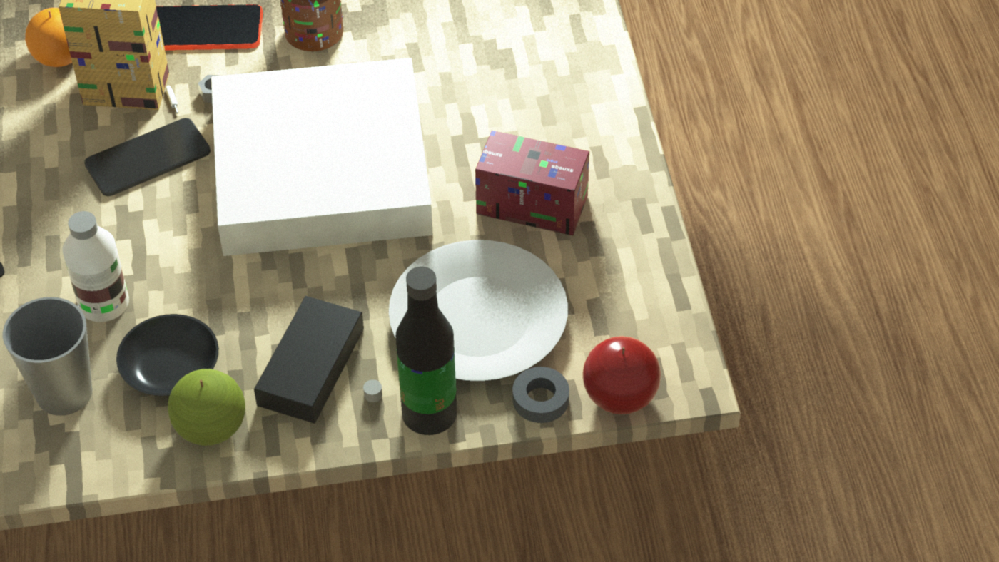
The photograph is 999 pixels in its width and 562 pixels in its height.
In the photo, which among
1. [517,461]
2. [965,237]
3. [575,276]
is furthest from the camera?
[965,237]

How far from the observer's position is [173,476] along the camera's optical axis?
2042 mm

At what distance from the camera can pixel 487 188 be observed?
2228 mm

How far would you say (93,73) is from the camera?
2340mm

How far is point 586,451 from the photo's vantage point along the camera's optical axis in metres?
2.807

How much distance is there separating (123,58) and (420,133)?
14.63 inches

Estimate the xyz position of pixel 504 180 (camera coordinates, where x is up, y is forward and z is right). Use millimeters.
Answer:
(116, 2207, 6)

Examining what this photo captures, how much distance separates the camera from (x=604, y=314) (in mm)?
2174

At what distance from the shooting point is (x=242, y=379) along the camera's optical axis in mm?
2121

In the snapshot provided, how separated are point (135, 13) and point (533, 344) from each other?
0.613 m

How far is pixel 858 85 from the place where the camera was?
3.273 metres

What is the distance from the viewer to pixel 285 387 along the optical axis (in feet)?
6.801

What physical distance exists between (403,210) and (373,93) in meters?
0.188

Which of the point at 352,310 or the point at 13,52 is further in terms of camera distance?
the point at 13,52

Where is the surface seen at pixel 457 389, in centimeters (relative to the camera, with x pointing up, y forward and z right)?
(-11.8, 211.0, -4.6)

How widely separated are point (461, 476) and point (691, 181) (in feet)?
2.223

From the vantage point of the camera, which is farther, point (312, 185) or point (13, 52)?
point (13, 52)
